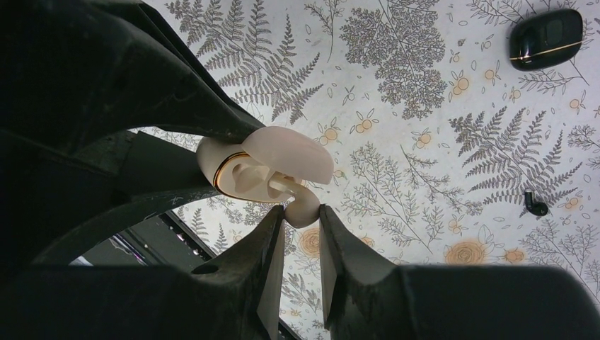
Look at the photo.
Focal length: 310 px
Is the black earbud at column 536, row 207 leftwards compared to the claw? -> no
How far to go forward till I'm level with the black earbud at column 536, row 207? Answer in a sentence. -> Only counting the approach direction, the black earbud at column 536, row 207 is forward of the fingertip plane by 9.3cm.
